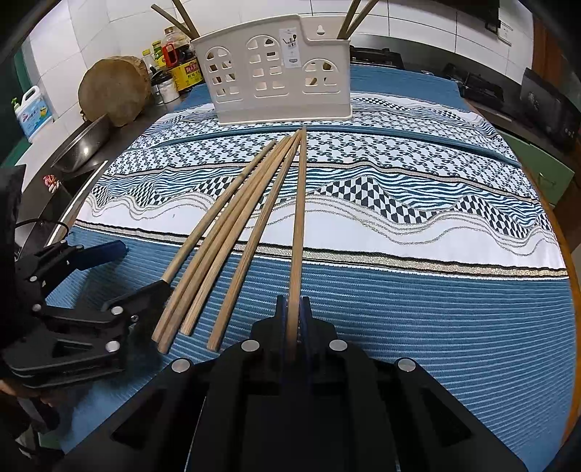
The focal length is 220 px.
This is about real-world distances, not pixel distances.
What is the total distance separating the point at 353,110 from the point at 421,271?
24.1cm

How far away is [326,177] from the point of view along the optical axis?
190mm

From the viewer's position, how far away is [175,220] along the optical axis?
190 mm

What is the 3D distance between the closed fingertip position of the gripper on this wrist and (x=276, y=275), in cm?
2.6

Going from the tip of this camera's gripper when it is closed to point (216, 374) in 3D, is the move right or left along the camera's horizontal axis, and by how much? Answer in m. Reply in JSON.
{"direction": "left", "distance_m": 0.025}

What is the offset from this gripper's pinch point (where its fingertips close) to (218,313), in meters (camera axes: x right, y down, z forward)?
(-0.046, 0.006, 0.004)

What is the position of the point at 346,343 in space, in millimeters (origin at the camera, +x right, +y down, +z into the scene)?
(22, 38, 80)

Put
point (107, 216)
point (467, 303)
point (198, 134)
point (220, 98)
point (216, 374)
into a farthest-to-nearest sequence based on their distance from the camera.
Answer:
point (198, 134) > point (220, 98) > point (107, 216) > point (467, 303) > point (216, 374)

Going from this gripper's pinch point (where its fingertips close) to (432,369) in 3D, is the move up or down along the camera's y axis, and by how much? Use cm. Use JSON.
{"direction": "down", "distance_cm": 3.4}

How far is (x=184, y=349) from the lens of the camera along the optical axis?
0.403 feet

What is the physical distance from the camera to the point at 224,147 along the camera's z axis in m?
0.246

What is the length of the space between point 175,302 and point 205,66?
28.2 centimetres

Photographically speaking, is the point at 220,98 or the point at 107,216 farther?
the point at 220,98

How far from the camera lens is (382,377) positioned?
0.210 ft

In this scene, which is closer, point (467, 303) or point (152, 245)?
point (467, 303)

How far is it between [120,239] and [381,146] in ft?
0.979

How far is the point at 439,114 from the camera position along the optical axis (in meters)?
0.249

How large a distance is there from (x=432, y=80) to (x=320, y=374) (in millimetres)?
562

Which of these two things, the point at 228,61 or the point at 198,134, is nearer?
the point at 228,61

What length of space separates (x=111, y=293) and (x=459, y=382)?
27.9 centimetres

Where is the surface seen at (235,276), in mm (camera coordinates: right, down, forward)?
(-36, 20, 145)

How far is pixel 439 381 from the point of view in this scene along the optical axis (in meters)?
0.090

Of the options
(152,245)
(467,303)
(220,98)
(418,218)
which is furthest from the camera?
(220,98)

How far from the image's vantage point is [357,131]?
0.226 metres

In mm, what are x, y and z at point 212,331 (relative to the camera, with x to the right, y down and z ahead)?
(-48, 53, 127)

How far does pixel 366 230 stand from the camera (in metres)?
0.154

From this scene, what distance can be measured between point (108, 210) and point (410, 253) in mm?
348
